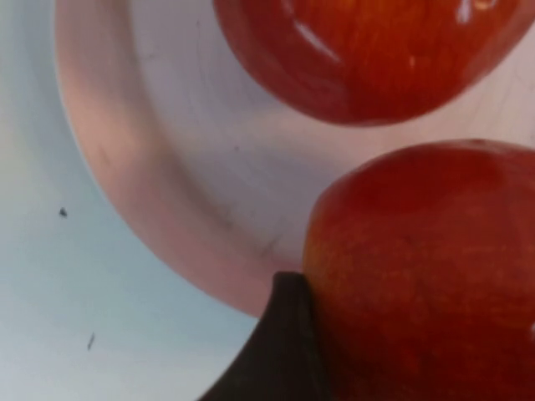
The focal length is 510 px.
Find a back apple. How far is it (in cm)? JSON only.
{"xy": [368, 50], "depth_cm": 10.1}
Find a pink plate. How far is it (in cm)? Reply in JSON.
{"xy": [168, 167], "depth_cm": 18.2}
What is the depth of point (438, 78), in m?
0.10
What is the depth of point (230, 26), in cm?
11.7
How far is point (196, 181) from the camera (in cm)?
18.3
